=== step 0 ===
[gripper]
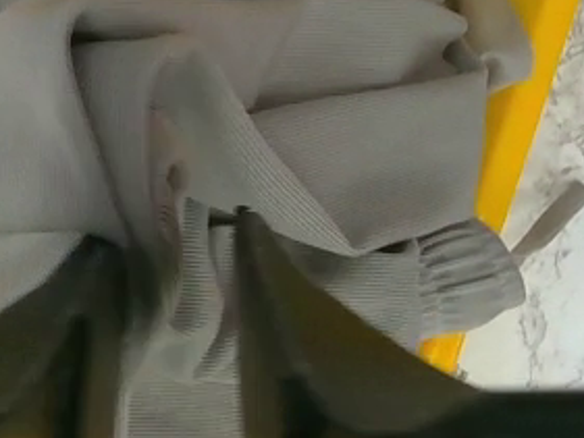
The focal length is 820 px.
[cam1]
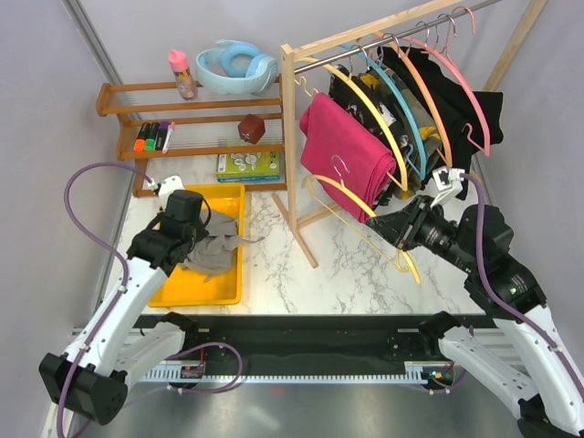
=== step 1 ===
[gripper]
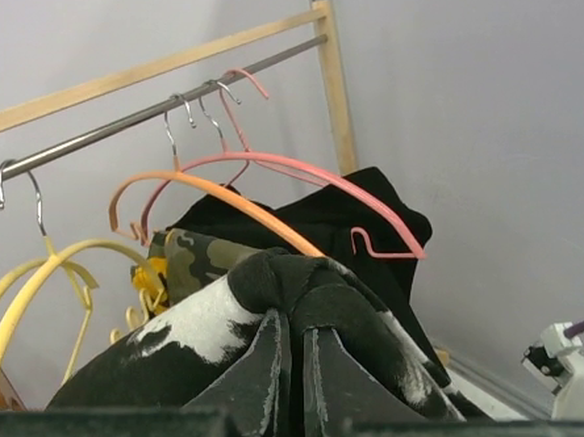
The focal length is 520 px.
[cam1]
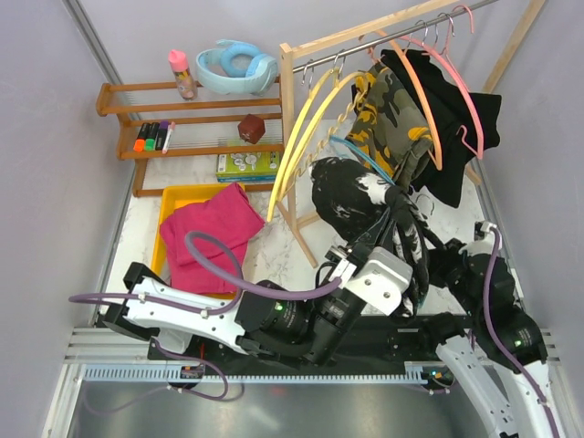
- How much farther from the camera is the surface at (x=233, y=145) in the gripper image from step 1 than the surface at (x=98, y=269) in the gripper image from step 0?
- 78.0 cm
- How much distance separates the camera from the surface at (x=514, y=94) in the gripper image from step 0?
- 27.0 cm
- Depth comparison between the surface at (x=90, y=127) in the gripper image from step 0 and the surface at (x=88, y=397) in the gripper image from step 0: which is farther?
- the surface at (x=90, y=127) in the gripper image from step 0
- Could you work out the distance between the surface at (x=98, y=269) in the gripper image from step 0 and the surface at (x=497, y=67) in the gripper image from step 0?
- 18.2 cm
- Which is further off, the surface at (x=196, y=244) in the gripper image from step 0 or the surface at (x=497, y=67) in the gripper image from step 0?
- the surface at (x=497, y=67) in the gripper image from step 0
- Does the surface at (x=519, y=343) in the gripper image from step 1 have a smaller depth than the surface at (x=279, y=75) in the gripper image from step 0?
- no
